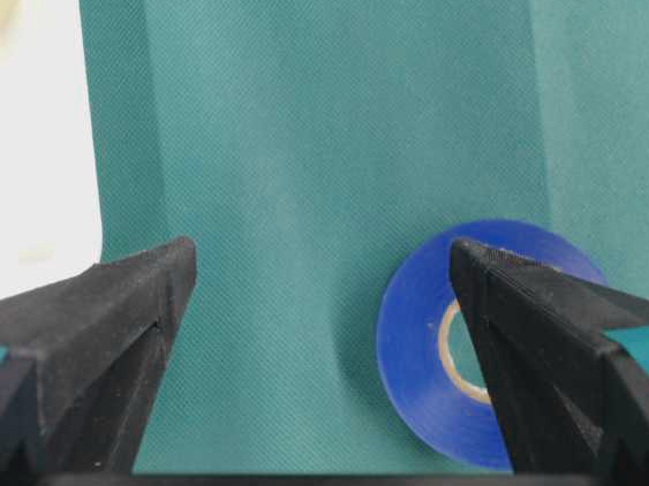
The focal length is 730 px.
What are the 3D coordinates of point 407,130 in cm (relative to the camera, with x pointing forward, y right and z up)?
(24.1, 2.7, 3.7)

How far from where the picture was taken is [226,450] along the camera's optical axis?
0.752 feet

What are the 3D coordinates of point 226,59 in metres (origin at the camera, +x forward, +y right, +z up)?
(0.243, -0.033, 0.061)

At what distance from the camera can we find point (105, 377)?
137 millimetres

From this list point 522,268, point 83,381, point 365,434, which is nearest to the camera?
point 83,381

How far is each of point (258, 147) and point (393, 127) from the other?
45 millimetres

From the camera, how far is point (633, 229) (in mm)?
237

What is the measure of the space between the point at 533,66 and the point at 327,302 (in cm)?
10.3

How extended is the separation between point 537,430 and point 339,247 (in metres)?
0.12

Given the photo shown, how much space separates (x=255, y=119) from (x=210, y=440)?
10.4 centimetres

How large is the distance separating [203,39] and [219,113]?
0.086 feet

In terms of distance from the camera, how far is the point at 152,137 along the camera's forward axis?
0.786 feet

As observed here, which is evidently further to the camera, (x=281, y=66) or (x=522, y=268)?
(x=281, y=66)

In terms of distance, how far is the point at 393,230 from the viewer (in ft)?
0.78

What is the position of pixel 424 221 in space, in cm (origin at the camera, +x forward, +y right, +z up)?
(23.8, 3.2, 0.7)

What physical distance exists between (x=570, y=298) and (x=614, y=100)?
0.15 meters

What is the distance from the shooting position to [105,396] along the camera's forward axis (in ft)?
0.44

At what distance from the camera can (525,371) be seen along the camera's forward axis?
0.14m

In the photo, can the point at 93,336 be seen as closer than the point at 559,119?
Yes

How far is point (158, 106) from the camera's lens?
0.790 feet

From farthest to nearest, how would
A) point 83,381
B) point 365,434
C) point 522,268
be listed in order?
point 365,434, point 522,268, point 83,381

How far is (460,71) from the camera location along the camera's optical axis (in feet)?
0.80

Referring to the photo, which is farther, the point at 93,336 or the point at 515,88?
the point at 515,88
